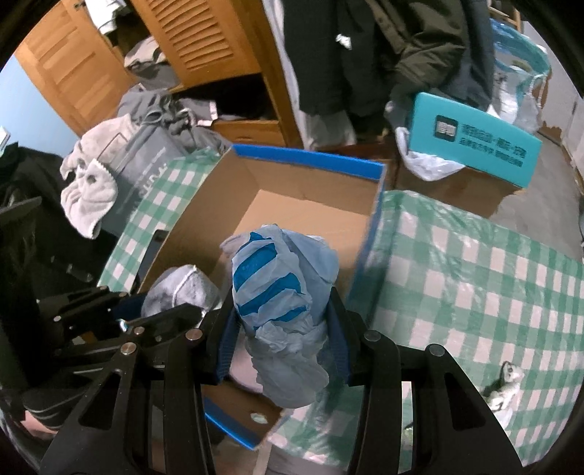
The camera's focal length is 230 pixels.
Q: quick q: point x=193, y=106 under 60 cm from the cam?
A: No
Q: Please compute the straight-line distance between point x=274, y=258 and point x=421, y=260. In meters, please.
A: 0.258 m
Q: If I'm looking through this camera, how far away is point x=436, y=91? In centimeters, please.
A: 31.0 cm
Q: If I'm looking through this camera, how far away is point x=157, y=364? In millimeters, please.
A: 62 mm
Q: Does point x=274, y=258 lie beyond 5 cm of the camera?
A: Yes
